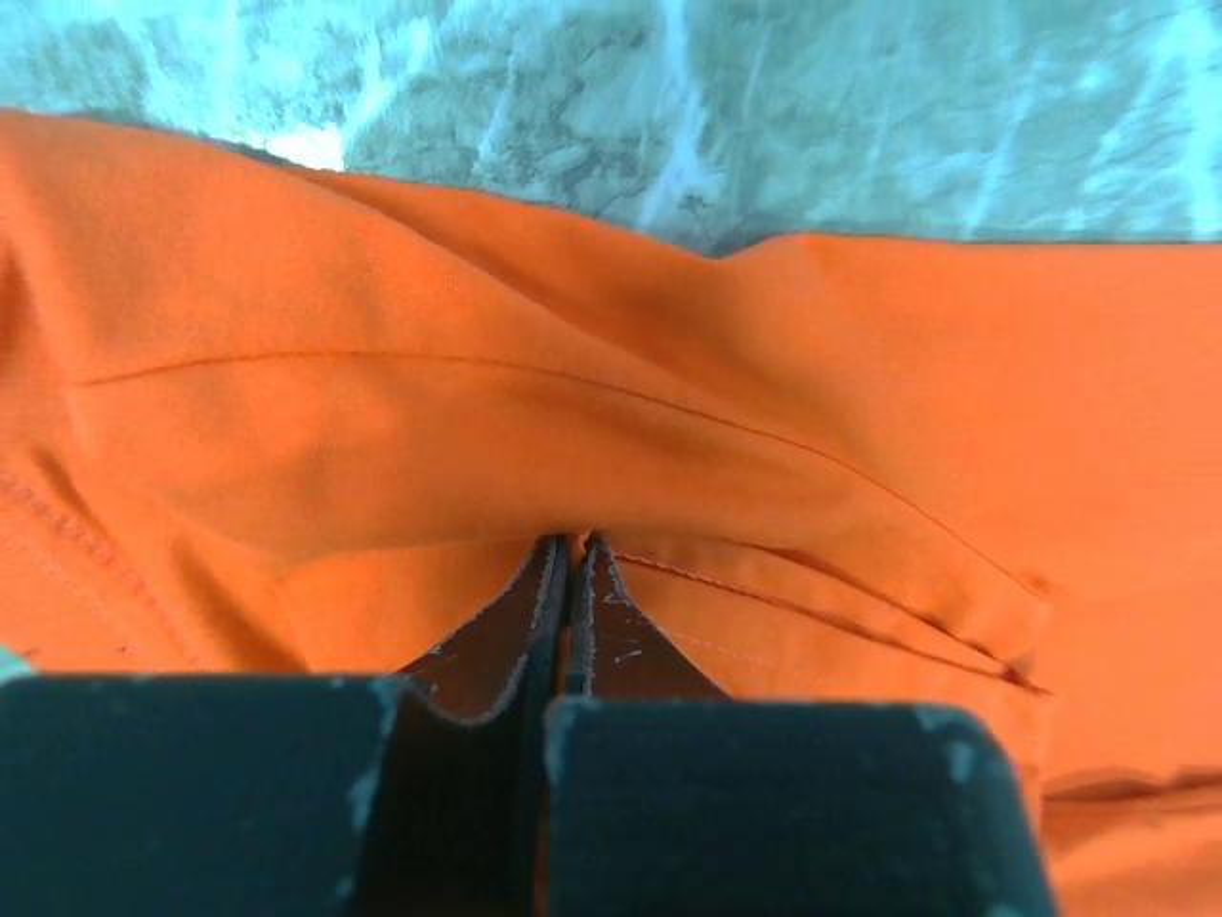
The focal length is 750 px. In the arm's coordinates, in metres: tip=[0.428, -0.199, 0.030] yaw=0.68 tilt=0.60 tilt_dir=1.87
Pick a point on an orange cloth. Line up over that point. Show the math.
Orange cloth: pixel (308, 400)
Going straight down, the gripper lands at: (569, 532)
Error right in the picture ≈ -0.044 m
Error up in the picture ≈ 0.038 m
Picture right, in the arm's axes = (cos(yaw), sin(yaw)) = (cos(0.68), sin(0.68)) = (0.778, 0.629)
Picture up, in the arm's axes = (-sin(yaw), cos(yaw)) = (-0.629, 0.778)
Move = error right × picture right + error up × picture up = -0.044 × (0.778, 0.629) + 0.038 × (-0.629, 0.778) = (-0.058, 0.002) m
Target = tip + move = (0.428, -0.199) + (-0.058, 0.002) = (0.370, -0.197) m
Distance to move = √((-0.058)² + 0.002²) = 0.058 m
Lined up before moving (within 0.02 m)? 0.058 ≥ 0.02, so no
